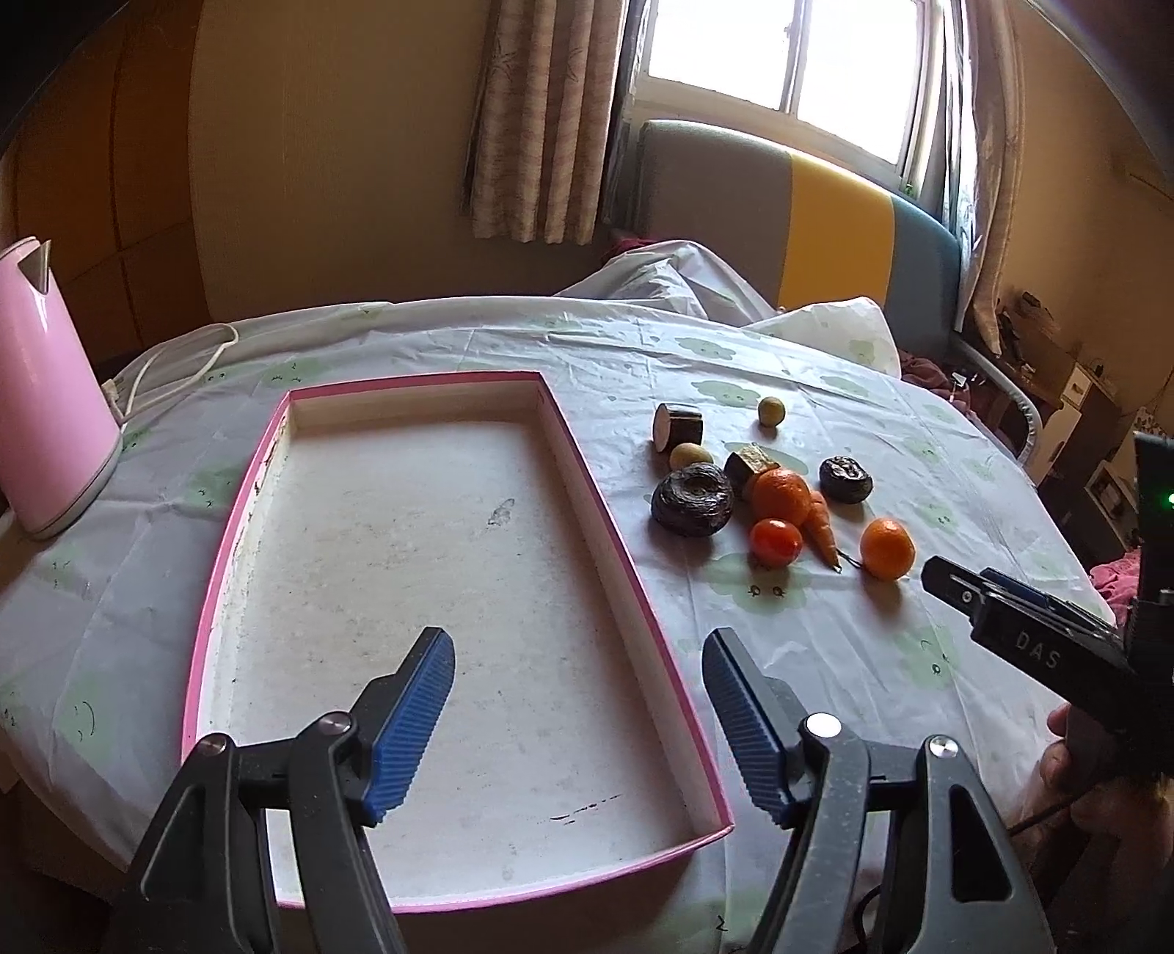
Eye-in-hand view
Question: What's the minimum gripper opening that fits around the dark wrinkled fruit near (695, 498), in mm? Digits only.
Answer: 46

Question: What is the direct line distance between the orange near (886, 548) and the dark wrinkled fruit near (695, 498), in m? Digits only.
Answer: 0.130

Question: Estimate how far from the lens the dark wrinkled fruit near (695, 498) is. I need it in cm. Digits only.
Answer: 24.5

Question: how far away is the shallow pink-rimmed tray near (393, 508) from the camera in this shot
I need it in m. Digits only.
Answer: 0.238

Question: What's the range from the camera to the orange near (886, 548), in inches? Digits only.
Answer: 9.1

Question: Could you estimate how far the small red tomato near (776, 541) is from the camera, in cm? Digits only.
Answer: 23.3

